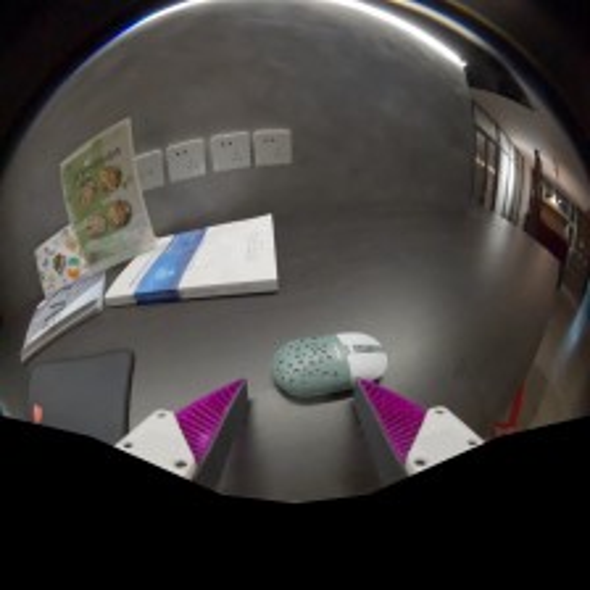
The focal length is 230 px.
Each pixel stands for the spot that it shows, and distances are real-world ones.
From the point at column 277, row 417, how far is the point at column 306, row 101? Just about 24.5 inches.
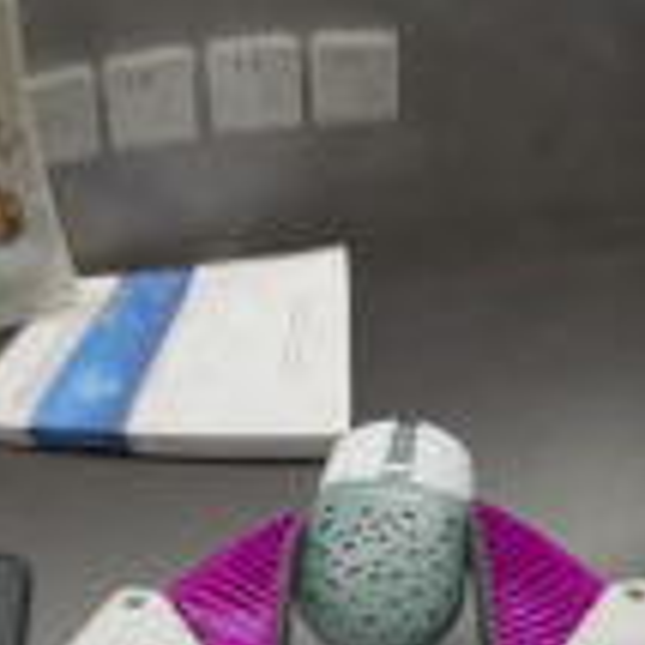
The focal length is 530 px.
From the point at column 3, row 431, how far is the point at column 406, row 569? Just about 12.7 inches.
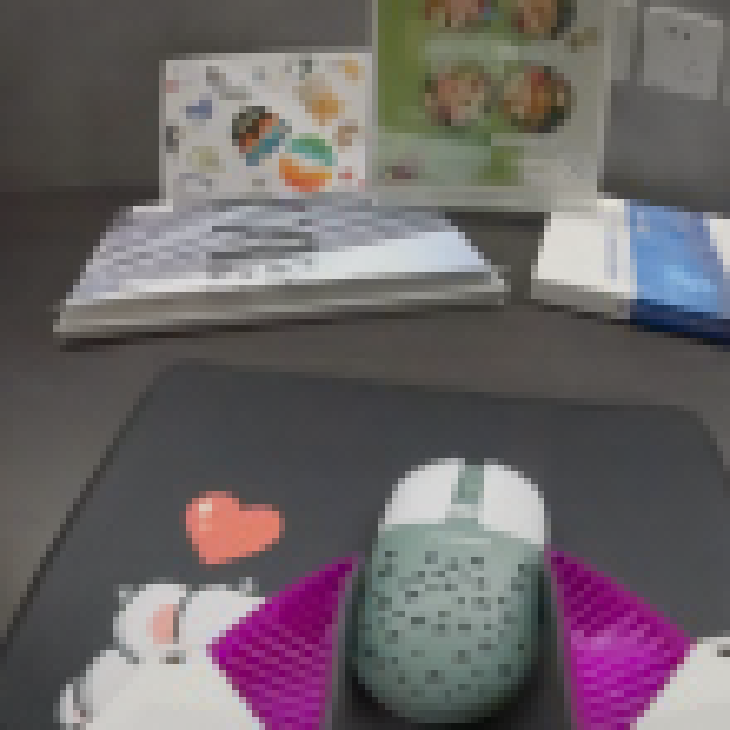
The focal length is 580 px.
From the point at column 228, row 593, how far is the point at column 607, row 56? Just about 19.1 inches.
